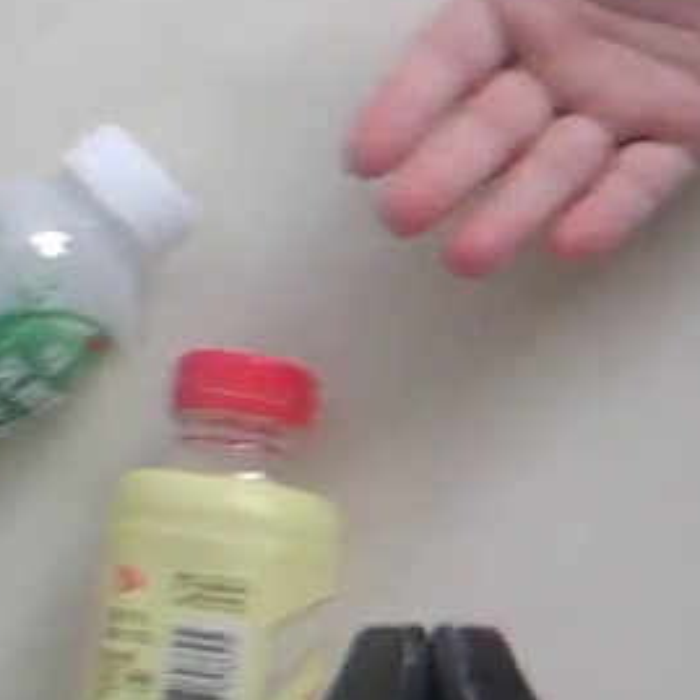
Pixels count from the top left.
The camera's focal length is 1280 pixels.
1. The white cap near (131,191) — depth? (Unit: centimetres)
36.2 centimetres
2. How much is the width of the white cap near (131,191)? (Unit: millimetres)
21 millimetres
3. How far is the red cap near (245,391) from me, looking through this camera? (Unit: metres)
0.350 metres
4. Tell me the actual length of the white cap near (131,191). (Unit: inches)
1.5 inches
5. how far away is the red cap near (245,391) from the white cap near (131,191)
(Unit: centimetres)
6.7 centimetres
